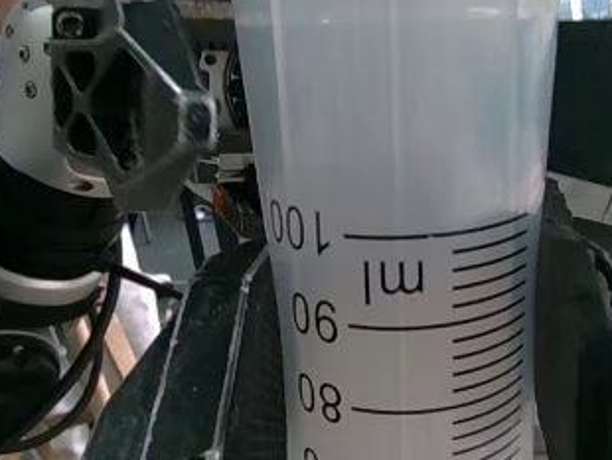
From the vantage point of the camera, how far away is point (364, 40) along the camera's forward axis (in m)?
0.074

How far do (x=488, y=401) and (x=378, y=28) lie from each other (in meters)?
0.043

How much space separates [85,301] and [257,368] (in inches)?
9.80

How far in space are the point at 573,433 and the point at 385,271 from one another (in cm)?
2.4

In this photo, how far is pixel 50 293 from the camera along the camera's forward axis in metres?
0.296

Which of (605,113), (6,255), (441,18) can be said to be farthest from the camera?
(6,255)

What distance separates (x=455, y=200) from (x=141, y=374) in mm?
34

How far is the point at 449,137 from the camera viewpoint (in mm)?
76

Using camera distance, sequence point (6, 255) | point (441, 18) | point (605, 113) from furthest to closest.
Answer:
point (6, 255)
point (605, 113)
point (441, 18)

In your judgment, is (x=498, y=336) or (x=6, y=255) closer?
(x=498, y=336)

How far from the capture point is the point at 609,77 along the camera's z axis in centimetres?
10.1

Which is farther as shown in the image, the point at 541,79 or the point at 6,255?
the point at 6,255

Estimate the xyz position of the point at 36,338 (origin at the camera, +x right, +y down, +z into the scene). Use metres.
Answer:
(-0.103, 0.042, 0.304)

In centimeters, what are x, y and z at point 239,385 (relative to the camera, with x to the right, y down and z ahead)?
(-0.6, 1.3, 6.8)

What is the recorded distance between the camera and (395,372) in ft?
0.277

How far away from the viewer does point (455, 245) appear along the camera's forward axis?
79 mm

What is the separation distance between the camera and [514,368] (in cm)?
8.8

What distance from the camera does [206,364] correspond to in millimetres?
69

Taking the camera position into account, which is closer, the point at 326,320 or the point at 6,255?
the point at 326,320

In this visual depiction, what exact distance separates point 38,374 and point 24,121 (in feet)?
0.349

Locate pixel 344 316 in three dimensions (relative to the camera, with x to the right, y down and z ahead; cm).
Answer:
(0.4, 0.9, 8.3)

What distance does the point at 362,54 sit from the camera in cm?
7.4

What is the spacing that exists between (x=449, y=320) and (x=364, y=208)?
0.015 meters
